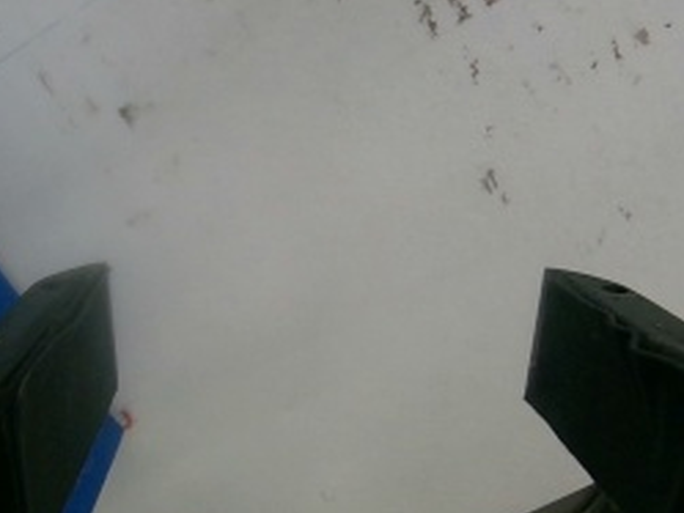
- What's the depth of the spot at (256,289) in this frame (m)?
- Somewhere near 0.249 m.
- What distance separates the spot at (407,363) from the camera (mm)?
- It's 270 mm away.
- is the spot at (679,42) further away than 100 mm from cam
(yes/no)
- yes
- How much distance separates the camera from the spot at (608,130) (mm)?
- Depth: 249 mm.
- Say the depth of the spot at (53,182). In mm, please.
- The depth is 222 mm.
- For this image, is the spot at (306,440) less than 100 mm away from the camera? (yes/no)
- no
